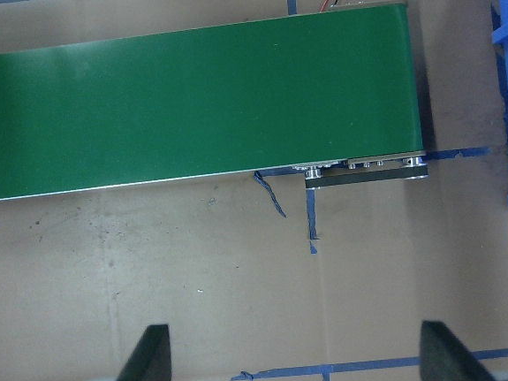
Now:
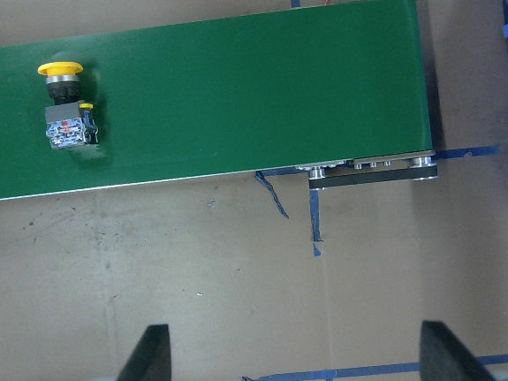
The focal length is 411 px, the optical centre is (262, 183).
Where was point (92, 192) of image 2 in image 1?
[96, 192]
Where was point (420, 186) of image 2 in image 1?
[413, 186]
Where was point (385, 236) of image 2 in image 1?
[379, 234]
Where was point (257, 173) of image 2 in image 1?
[255, 173]
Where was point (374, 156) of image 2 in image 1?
[367, 156]
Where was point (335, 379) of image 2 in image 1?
[331, 374]
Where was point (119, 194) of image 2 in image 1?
[122, 194]
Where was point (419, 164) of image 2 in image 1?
[410, 164]
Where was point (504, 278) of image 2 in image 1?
[494, 275]
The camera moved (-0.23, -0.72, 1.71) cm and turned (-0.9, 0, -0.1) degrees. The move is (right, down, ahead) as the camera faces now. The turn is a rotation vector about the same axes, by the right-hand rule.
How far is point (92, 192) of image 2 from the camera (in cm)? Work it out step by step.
In image 1: (96, 192)
Lens distortion: small
Corrected for the turn = (96, 192) rotated by (0.9, 0, 0.1) degrees = (96, 185)
Shift in y = 185 - 192 = -7 px, too small to triangulate
Depth: about 47.8 cm
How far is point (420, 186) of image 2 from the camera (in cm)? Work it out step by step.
In image 1: (413, 186)
Lens distortion: small
Corrected for the turn = (413, 186) rotated by (0.9, 0, 0.1) degrees = (413, 180)
Shift in x = 413 - 420 = -7 px, too small to triangulate
Depth: about 47.0 cm
